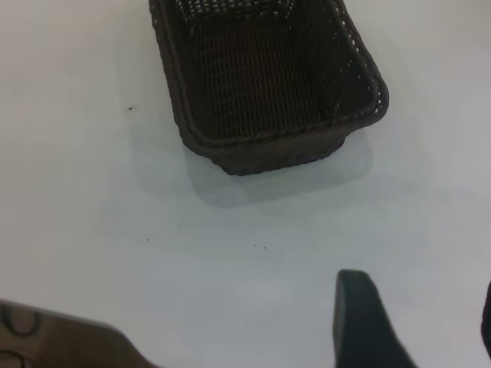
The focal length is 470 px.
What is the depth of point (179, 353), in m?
0.408
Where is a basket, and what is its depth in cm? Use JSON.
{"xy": [273, 80], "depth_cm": 55.2}
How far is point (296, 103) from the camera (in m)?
0.535
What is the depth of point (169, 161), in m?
0.508
